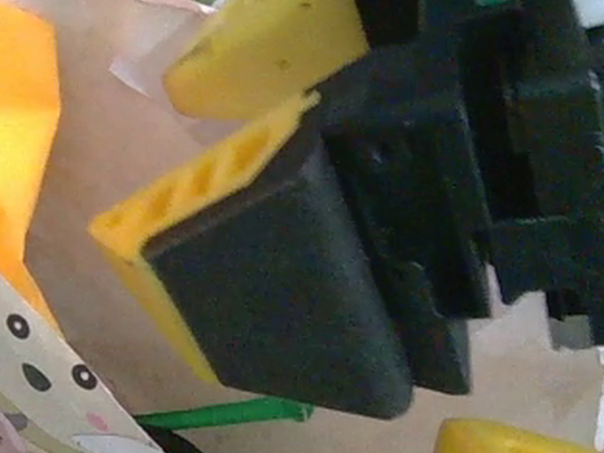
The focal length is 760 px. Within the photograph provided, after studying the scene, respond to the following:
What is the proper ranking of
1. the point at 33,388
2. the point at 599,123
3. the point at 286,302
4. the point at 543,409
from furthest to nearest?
the point at 543,409 > the point at 33,388 > the point at 286,302 > the point at 599,123

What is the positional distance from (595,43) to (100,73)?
0.572 ft

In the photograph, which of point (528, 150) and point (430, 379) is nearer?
point (528, 150)

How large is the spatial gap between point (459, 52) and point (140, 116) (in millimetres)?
167

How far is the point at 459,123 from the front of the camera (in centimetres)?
10.6

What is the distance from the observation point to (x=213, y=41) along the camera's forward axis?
198mm

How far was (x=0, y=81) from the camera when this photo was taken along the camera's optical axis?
229 mm

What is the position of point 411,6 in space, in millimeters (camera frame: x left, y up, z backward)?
(-26, 54, -187)

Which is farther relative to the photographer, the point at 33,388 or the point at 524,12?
the point at 33,388

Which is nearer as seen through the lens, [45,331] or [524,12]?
[524,12]

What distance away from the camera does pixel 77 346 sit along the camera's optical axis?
1.160 feet

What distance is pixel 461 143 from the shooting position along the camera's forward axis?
4.27 inches

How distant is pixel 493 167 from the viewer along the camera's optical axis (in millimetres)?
124

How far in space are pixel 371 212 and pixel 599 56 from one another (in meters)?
0.047

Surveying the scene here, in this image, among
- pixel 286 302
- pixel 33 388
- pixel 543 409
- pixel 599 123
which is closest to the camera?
pixel 599 123

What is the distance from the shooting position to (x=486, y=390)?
9.90 inches

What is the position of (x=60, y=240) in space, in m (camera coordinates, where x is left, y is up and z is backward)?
(0.103, -0.006, -0.312)

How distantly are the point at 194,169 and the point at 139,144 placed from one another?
0.140 meters

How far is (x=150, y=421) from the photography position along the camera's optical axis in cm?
30.7

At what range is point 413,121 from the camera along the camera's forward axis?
4.27 inches

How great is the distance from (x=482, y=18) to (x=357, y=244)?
4.0 cm

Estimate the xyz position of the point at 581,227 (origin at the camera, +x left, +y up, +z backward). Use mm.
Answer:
(-40, 0, -118)

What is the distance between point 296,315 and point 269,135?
0.101 feet
